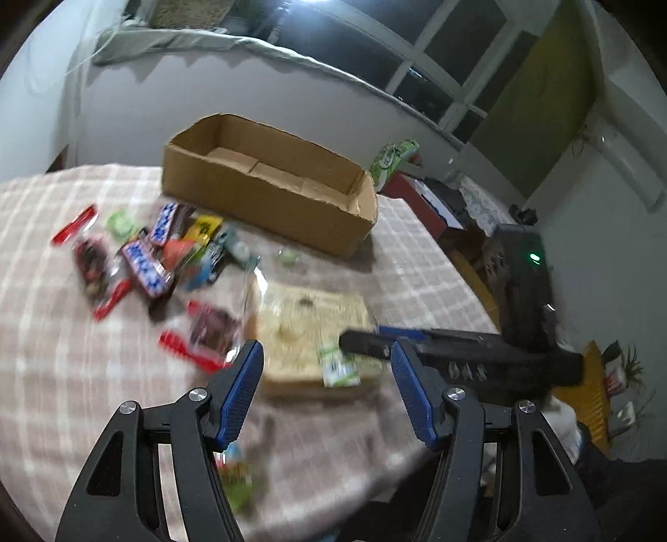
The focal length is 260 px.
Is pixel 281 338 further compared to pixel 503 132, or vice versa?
pixel 503 132

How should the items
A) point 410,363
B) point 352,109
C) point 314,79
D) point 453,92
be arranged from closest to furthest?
point 410,363, point 314,79, point 352,109, point 453,92

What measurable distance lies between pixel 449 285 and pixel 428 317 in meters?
0.112

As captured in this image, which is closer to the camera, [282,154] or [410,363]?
[410,363]

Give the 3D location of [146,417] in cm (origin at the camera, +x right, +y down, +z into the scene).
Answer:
(-6.2, 4.7, 6.1)

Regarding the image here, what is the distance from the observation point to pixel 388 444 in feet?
0.587

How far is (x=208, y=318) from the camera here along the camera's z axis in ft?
0.495

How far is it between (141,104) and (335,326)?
742 millimetres

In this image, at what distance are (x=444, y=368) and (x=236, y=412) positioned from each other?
0.339ft

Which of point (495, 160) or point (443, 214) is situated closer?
point (443, 214)

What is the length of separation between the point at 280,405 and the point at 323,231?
0.601ft

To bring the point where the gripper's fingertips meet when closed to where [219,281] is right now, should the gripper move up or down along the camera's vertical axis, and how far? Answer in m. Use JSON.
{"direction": "up", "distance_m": 0.032}

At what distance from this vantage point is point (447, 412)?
0.232ft

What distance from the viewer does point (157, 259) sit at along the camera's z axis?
18.9 cm

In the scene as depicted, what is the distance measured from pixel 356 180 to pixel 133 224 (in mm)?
328

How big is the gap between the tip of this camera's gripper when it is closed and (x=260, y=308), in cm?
6.9

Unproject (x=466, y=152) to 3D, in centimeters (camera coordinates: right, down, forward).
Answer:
(67.3, -61.1, 101.9)

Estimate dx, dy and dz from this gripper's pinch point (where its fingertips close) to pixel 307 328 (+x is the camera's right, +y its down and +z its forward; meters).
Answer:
(-0.015, 0.002, 0.056)

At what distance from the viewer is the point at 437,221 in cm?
77.2

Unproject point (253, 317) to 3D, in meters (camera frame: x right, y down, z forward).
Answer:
(-0.053, 0.028, 0.174)

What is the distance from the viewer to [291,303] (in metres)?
0.193

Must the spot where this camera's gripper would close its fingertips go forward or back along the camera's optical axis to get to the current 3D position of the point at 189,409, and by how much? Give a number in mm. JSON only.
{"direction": "back", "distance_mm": 66}

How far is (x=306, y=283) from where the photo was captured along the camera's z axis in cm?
26.2

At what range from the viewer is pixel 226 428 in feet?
0.211

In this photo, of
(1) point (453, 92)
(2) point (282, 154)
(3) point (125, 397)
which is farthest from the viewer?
(1) point (453, 92)

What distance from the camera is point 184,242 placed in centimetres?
19.4

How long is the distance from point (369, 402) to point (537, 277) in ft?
0.535
